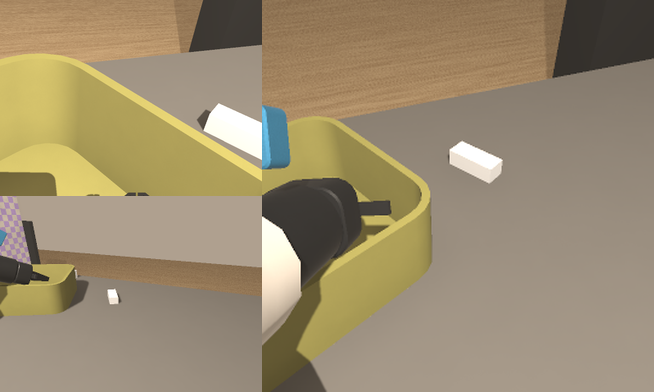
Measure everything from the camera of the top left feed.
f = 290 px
Q: Order the spot at (36, 92) and the block at pixel (241, 131) by distance to the camera: which is closest?
A: spot at (36, 92)
Q: What distance separates the spot at (214, 58) from the camera in centimeters? Number only.
A: 46.7
Q: What is the direct line distance between the spot at (148, 191) and the block at pixel (241, 131) in centimeters? Number only.
A: 12.7
